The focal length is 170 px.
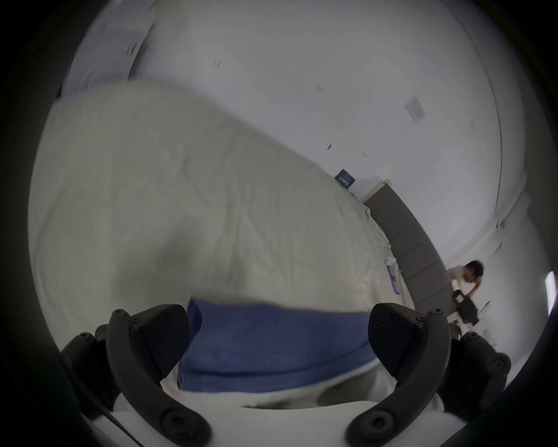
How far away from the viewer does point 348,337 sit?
30.1 cm

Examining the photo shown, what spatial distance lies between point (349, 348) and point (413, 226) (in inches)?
38.27

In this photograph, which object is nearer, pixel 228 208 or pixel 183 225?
pixel 183 225

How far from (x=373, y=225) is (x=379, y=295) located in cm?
62.6

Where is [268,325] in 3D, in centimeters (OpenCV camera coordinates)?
(-1.7, 16.1, 23.0)

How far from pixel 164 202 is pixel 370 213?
4.495 ft

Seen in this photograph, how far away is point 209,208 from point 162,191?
0.324 ft

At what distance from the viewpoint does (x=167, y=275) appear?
0.18 meters

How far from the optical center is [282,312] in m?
0.26

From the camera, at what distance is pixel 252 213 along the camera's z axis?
368 millimetres

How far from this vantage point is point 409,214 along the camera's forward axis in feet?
3.02

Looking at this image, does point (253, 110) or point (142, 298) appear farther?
point (253, 110)

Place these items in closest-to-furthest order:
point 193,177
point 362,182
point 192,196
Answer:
point 192,196 < point 193,177 < point 362,182

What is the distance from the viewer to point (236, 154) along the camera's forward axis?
19.48 inches

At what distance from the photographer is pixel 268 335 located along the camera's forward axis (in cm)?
21.8

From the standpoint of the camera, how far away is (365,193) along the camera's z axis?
1.39 metres

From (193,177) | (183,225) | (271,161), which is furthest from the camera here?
(271,161)

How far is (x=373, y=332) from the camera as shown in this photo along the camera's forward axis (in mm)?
70

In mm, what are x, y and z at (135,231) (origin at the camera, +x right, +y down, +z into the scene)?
(-210, 10, 180)

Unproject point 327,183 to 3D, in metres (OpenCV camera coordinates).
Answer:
(0.298, -0.255, 0.981)

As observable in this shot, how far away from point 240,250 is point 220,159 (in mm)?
282

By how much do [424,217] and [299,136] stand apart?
196.9 cm
